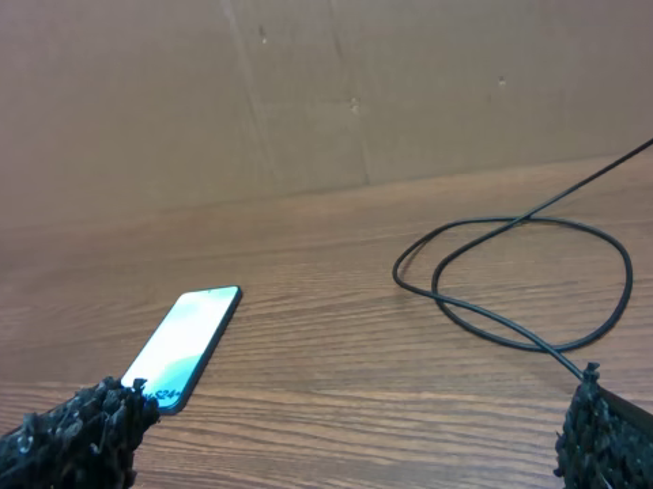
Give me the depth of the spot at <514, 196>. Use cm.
About 51.0 centimeters.
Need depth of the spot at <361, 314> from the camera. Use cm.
The depth is 40.1 centimeters.
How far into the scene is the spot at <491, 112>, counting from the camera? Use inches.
I'd estimate 21.8 inches.
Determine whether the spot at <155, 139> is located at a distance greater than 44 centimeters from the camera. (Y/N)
Y
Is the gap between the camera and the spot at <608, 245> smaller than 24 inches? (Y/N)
Y
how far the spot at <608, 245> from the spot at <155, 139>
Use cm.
Estimated: 64.6 centimeters.
